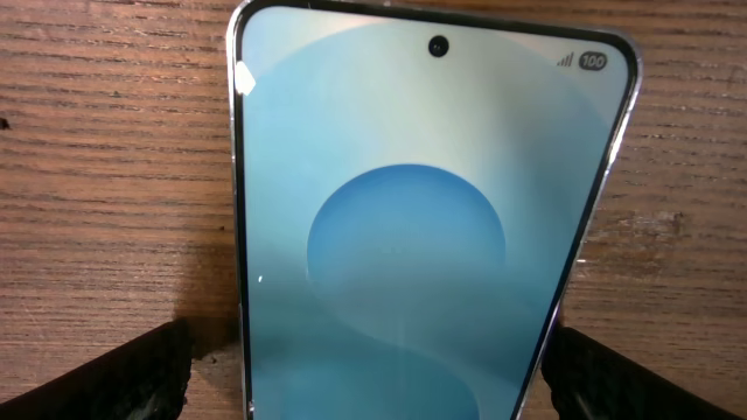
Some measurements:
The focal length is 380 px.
**Question:** Find the distance between the phone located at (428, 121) and the camera.
**Answer:** about 7.0 centimeters

**Question:** For alignment with the phone, how should the TCP move sideways and vertically in the tool frame?
**Answer:** right 1.1 centimeters, then up 5.6 centimeters

